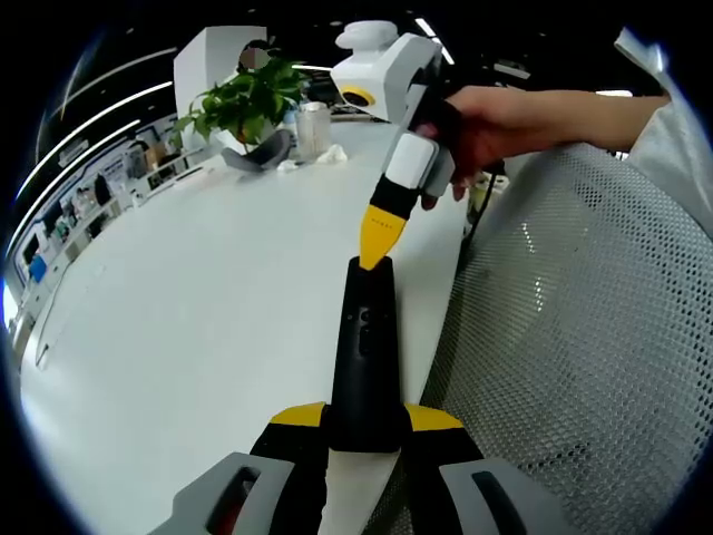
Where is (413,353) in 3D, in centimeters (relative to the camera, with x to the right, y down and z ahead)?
(2.9, 4.3, 14.7)

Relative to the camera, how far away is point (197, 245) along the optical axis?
25.0 centimetres

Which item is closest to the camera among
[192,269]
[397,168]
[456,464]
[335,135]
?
[456,464]

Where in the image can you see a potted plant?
(251,95)

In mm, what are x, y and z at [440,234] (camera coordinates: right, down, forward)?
(78, -58, 246)

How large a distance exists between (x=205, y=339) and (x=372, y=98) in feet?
0.74

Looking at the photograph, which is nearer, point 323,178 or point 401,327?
point 401,327

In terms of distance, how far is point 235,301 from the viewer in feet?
0.59

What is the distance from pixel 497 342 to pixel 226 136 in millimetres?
687

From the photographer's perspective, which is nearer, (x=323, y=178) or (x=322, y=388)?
(x=322, y=388)

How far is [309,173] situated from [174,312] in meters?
0.35

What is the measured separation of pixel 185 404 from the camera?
113 millimetres

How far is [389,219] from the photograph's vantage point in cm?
13.8

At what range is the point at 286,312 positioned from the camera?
17.4 centimetres

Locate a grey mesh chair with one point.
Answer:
(579, 334)

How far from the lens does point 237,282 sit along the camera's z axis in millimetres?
198

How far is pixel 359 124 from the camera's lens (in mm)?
1061

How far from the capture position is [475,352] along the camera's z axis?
0.524 feet

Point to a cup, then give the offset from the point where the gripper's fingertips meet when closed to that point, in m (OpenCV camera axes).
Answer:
[315, 125], offset (-0.116, -0.411, 0.298)

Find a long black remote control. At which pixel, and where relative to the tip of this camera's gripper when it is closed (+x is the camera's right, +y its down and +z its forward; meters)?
(362, 334), offset (-0.001, -0.022, 0.014)

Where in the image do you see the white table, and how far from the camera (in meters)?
(201, 290), 0.192 meters

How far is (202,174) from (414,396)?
844 mm
